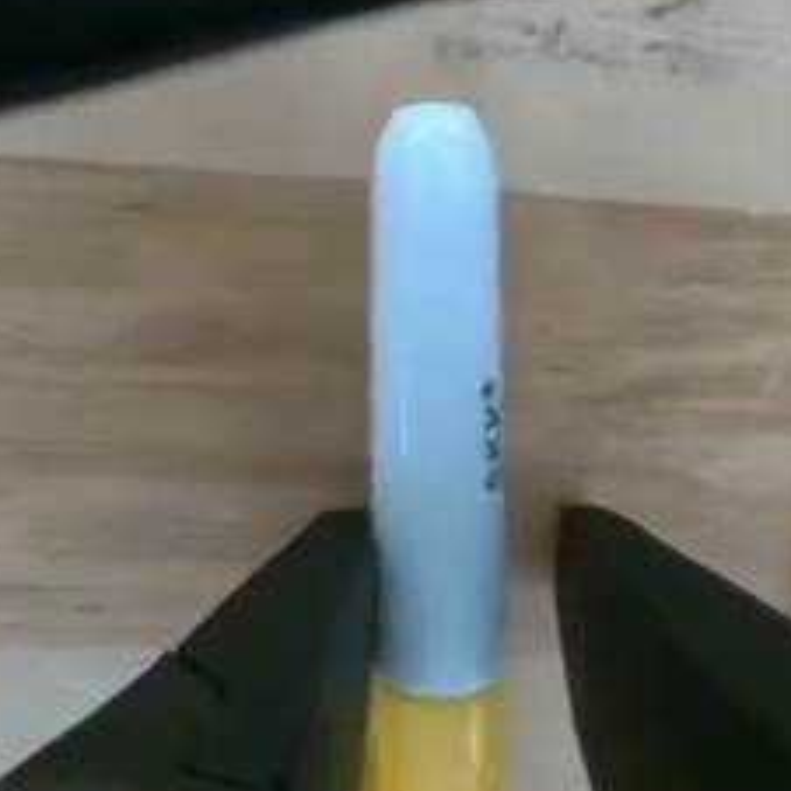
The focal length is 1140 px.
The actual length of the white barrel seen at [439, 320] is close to 51 millimeters.
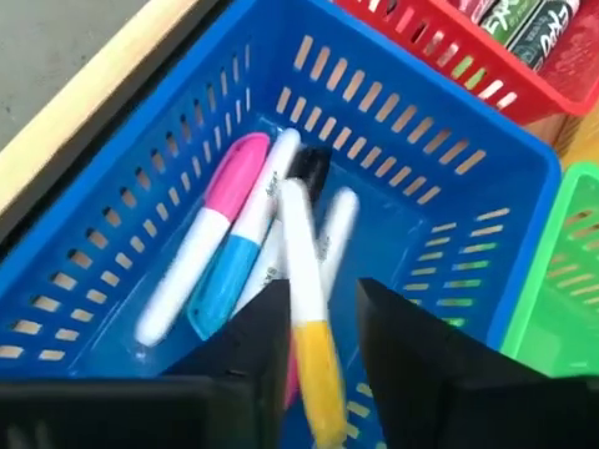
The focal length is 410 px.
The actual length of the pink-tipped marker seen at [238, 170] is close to 87 millimeters.
